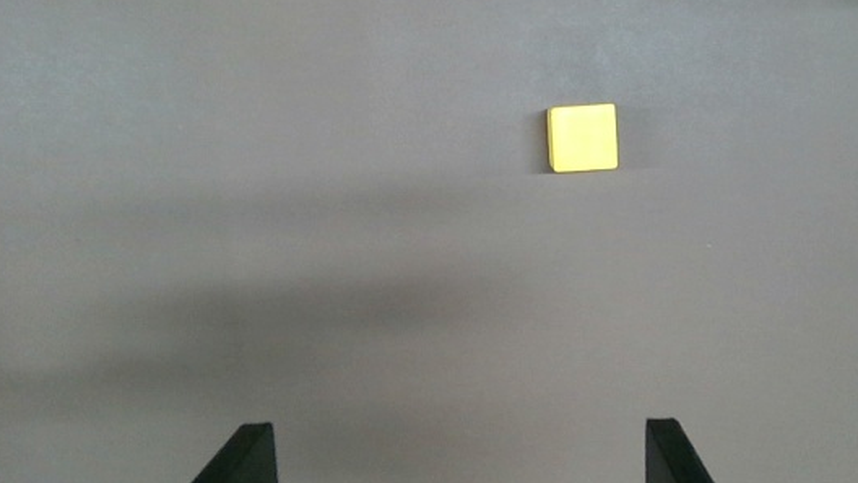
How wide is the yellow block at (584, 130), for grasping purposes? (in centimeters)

5.1 cm.

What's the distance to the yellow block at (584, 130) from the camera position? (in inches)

18.9 in.

